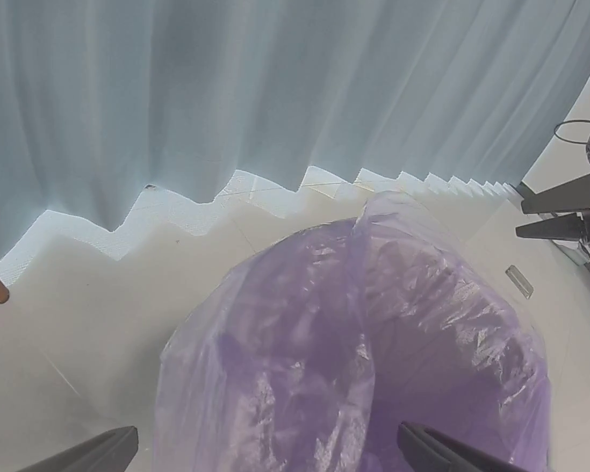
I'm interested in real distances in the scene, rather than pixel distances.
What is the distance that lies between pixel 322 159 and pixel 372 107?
181 millimetres

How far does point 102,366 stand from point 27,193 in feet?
1.01

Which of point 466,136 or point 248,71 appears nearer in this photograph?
point 248,71

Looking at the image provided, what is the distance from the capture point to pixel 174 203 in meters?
0.53

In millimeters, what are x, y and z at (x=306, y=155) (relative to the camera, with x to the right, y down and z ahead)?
(25, -163, 570)

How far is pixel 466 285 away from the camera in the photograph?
7.74 inches

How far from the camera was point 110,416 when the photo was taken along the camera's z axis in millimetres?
228

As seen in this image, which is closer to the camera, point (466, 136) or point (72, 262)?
point (72, 262)

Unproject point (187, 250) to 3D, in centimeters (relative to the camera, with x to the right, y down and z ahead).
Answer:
(-18.0, 2.1, 45.1)

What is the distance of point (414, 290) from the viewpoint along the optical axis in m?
0.20

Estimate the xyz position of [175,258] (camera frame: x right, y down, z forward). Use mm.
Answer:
(-195, 32, 431)

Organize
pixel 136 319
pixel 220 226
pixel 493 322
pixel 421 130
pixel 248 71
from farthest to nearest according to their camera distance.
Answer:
pixel 421 130, pixel 220 226, pixel 248 71, pixel 136 319, pixel 493 322

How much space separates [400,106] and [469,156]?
55.0cm

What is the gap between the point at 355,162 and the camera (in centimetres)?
72.1

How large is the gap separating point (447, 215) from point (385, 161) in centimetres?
30.0

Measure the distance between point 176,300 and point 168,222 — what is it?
175mm

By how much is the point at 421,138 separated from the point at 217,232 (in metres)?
0.65

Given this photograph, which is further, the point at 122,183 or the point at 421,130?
the point at 421,130

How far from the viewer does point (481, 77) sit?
2.432 ft

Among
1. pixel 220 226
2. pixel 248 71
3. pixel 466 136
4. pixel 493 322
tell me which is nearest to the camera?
pixel 493 322

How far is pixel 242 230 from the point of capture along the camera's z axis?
530 millimetres

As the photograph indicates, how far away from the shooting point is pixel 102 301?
1.084 ft

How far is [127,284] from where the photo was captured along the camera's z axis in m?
0.36
